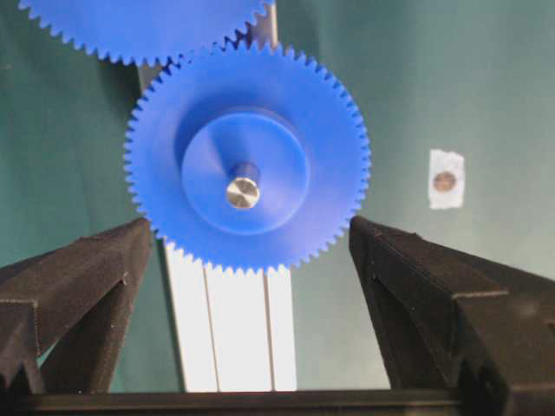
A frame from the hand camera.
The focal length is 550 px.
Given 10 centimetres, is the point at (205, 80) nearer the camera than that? no
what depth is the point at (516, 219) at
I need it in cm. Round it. The camera is separated from the point at (516, 219) by 30 centimetres.
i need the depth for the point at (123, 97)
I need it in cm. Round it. The point at (123, 97) is at a depth of 28 centimetres.
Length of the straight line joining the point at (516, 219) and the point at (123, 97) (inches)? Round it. As the crow flies, the point at (516, 219) to the point at (123, 97) is 8 inches.
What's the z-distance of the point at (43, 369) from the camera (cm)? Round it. The range from the camera to the point at (43, 369) is 13 centimetres.
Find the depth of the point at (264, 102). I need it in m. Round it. Seen from the camera, the point at (264, 102) lies at a depth of 0.20 metres.
